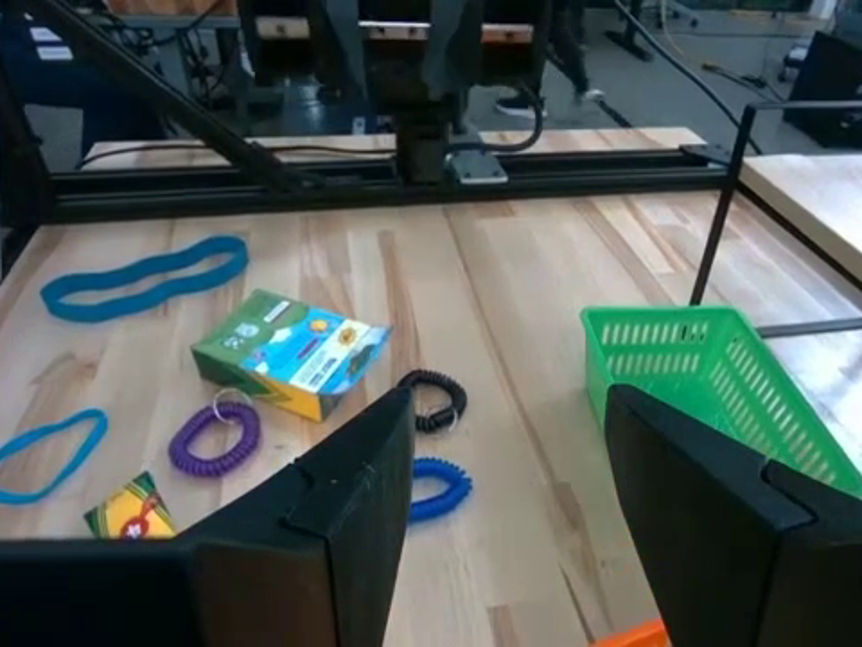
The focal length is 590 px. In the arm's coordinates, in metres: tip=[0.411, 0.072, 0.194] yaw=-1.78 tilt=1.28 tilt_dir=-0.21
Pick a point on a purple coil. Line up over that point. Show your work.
Purple coil: pixel (209, 468)
Going straight down, the gripper lands: below the image
Offset right in the image ≈ -0.159 m
Offset up in the image ≈ 0.138 m
Image right, in the arm's axes = (cos(yaw), sin(yaw)) = (cos(-1.78), sin(-1.78)) = (-0.208, -0.978)
Image up, in the arm's axes = (-sin(yaw), cos(yaw)) = (0.978, -0.208)
Move = offset right × image right + offset up × image up = -0.159 × (-0.208, -0.978) + 0.138 × (0.978, -0.208) = (0.168, 0.127) m
New position = tip + move = (0.411, 0.072) + (0.168, 0.127) = (0.579, 0.199) m
Length of the move = √(0.168² + 0.127²) = 0.211 m
Already lined up (within 0.02 m)? 0.211 ≥ 0.02, so no
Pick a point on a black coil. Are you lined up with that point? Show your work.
Black coil: pixel (431, 423)
Going straight down, the gripper lands: below the image
Offset right in the image ≈ -0.035 m
Offset up in the image ≈ 0.179 m
Image right, in the arm's axes = (cos(yaw), sin(yaw)) = (cos(-1.78), sin(-1.78)) = (-0.208, -0.978)
Image up, in the arm's axes = (-sin(yaw), cos(yaw)) = (0.978, -0.208)
Move = offset right × image right + offset up × image up = -0.035 × (-0.208, -0.978) + 0.179 × (0.978, -0.208) = (0.182, -0.003) m
New position = tip + move = (0.411, 0.072) + (0.182, -0.003) = (0.593, 0.069) m
Length of the move = √(0.182² + (-0.003)²) = 0.182 m
Lined up (within 0.02 m)? 0.182 ≥ 0.02, so no
